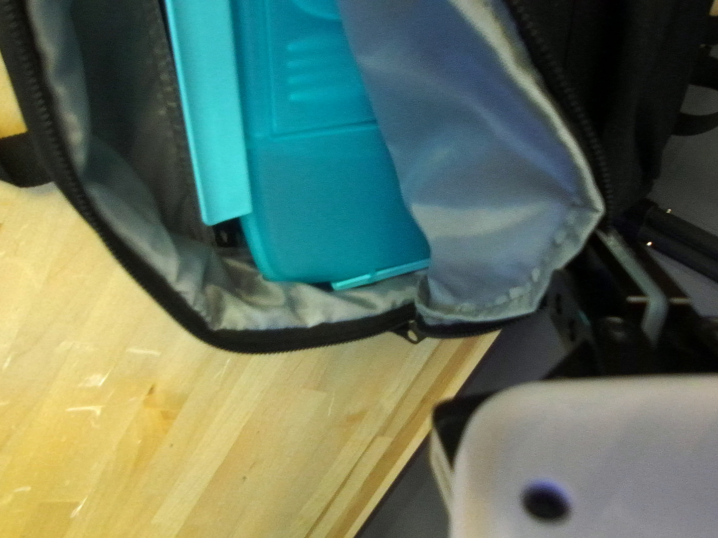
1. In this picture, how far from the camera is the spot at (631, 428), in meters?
Roughly 0.070 meters from the viewpoint.
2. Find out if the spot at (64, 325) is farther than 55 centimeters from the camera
no
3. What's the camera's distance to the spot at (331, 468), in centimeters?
Around 50.0 centimeters.
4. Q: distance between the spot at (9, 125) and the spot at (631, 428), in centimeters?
Somewhere around 28.5 centimeters.
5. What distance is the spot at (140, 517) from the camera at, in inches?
It's about 16.4 inches away.
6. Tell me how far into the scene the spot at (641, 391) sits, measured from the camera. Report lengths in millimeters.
Its depth is about 76 millimeters.
